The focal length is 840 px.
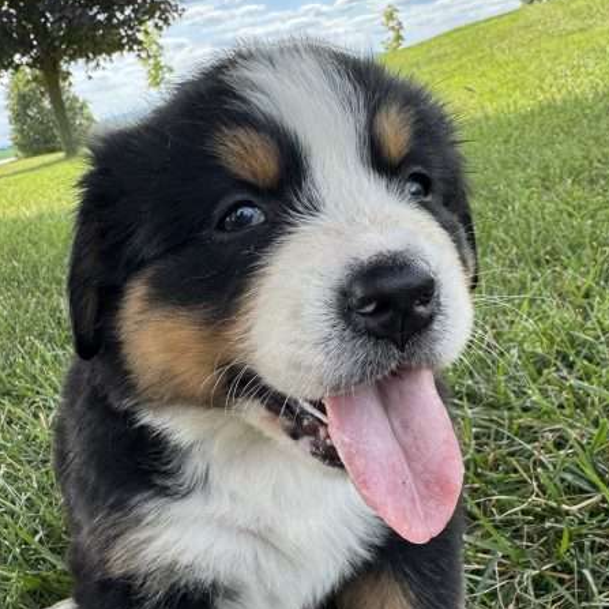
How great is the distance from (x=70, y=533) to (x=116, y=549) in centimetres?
38

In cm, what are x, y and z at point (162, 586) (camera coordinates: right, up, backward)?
(-30, -61, -181)

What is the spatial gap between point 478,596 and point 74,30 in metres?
18.6

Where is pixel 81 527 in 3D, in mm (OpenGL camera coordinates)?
(-509, -508, -1914)

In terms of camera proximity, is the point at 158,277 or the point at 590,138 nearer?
the point at 158,277

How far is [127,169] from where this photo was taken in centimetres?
188

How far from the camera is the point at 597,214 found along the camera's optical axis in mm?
4439

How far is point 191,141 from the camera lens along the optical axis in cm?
178

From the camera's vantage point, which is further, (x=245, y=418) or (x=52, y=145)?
(x=52, y=145)

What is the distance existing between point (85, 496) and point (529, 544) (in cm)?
112

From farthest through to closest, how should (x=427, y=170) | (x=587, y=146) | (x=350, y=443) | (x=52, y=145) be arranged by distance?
(x=52, y=145) > (x=587, y=146) > (x=427, y=170) > (x=350, y=443)

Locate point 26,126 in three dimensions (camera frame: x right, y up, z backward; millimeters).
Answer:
(-11137, 7153, -33233)

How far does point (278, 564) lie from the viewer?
1.83 metres

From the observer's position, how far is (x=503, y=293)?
3546 mm

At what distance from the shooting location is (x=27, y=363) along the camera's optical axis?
3.55 metres

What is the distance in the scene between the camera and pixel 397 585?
76.6 inches

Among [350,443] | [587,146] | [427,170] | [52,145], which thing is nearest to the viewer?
[350,443]

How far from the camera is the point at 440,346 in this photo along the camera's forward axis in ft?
5.56

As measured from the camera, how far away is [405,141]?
75.4 inches

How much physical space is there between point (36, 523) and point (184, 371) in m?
1.01

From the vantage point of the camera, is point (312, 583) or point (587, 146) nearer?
point (312, 583)

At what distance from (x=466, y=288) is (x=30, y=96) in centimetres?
3364

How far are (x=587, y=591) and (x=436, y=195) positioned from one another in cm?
101
